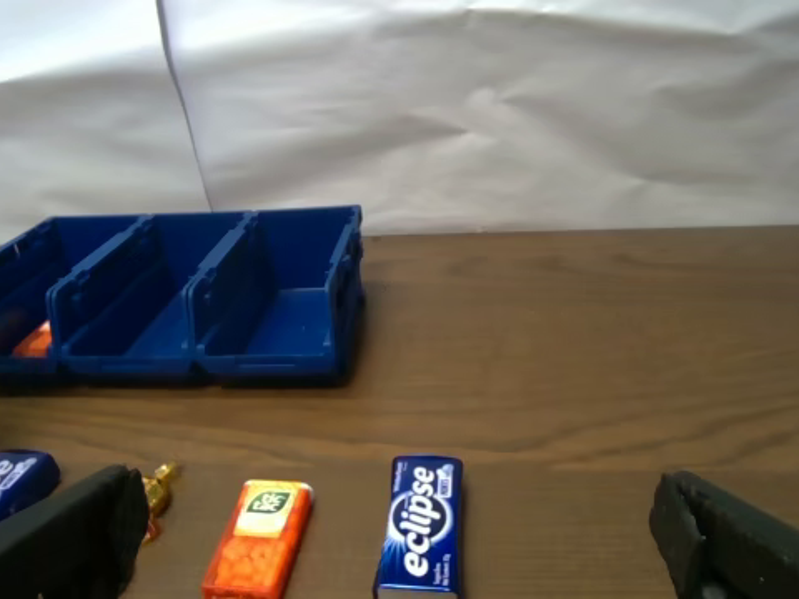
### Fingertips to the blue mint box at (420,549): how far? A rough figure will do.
Around 16 cm to the blue mint box at (420,549).

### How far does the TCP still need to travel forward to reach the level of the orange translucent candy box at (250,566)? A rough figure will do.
The orange translucent candy box at (250,566) is 9 cm ahead.

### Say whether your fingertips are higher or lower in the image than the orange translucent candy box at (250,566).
In the image, the fingertips appear higher than the orange translucent candy box at (250,566).

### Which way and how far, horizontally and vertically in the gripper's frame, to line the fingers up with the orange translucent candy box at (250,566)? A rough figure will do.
The in-plane displacement from the gripper axis to the orange translucent candy box at (250,566) amounts to 7 cm to the left and 15 cm down.

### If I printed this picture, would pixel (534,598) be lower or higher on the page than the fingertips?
In the picture, pixel (534,598) appears lower than the fingertips.

